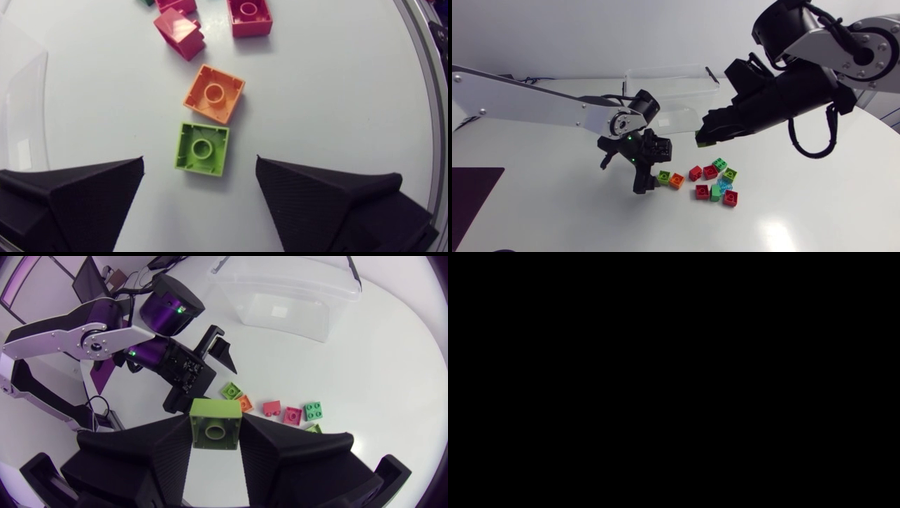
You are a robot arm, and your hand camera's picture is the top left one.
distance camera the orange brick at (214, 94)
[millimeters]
Maybe 133 millimeters.

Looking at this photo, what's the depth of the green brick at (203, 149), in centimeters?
The depth is 13.0 centimeters.

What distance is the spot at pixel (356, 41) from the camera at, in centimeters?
That's 14.6 centimeters.

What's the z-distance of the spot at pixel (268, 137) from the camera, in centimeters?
Close to 14.4 centimeters.

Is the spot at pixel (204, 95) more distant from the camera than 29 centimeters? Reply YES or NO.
NO.

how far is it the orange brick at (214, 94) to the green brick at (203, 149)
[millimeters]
Approximately 38 millimeters.

